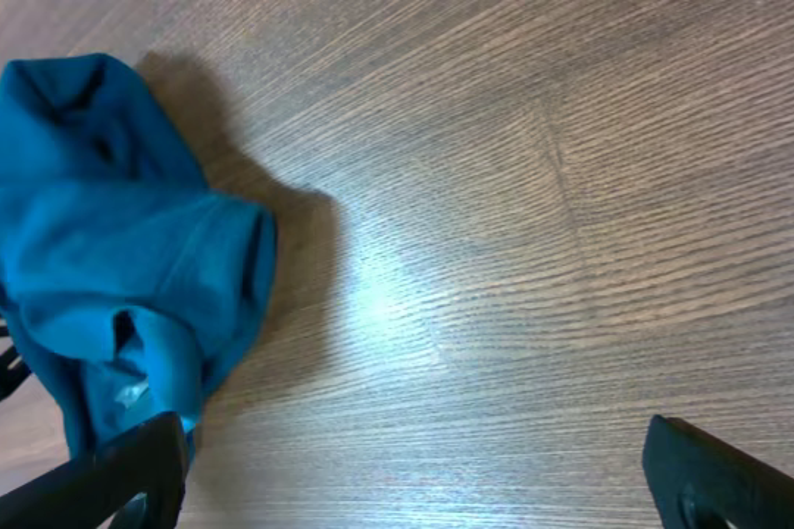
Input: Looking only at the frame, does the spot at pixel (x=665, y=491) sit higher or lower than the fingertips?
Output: Lower
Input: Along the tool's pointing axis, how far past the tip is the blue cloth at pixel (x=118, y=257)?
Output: 14.1 cm
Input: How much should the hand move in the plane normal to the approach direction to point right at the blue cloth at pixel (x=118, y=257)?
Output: Left: 15.3 cm; down: 2.4 cm
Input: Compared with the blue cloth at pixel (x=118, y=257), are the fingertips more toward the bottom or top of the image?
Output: Bottom
